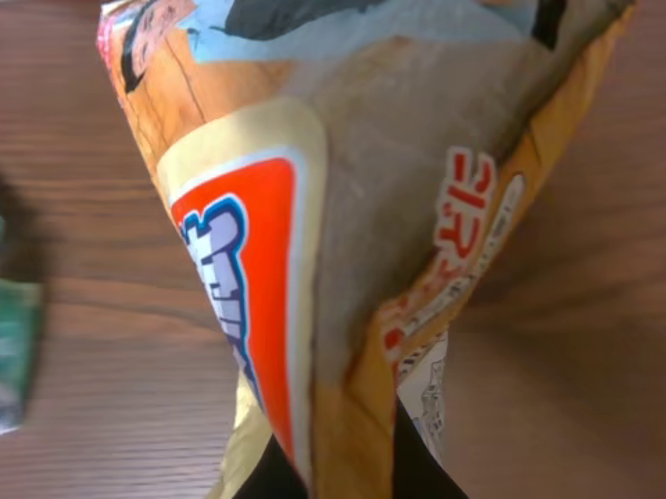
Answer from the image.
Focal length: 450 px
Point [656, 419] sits 9.5 inches from the camera.
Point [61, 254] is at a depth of 9.5 inches.
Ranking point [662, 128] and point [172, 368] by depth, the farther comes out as point [662, 128].
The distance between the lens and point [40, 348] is 9.1 inches.
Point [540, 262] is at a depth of 9.9 inches.
